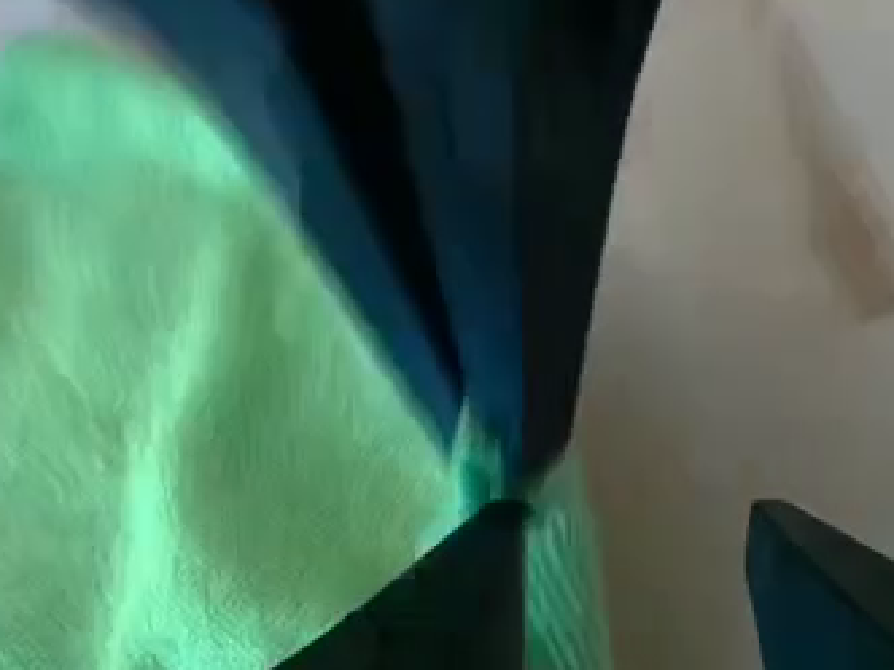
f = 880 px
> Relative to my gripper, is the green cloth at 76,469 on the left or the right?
left
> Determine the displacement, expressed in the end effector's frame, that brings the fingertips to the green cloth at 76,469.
129 mm to the left, 32 mm down and 91 mm forward
